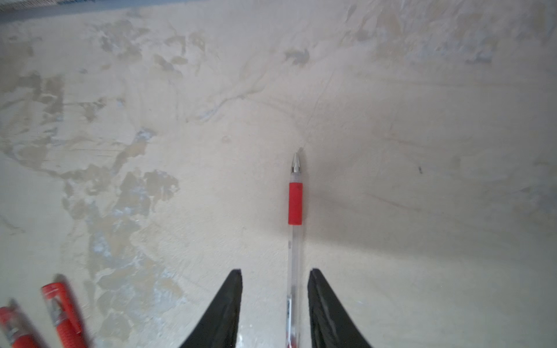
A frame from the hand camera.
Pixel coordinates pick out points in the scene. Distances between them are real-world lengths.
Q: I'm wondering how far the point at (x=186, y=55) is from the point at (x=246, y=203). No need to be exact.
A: roughly 153 mm
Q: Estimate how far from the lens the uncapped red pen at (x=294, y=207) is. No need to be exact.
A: roughly 148 mm
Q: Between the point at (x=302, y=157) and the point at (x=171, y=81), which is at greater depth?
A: the point at (x=171, y=81)
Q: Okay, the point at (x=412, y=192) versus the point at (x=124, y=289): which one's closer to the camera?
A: the point at (x=412, y=192)
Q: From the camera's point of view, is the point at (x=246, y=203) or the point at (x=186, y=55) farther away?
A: the point at (x=186, y=55)
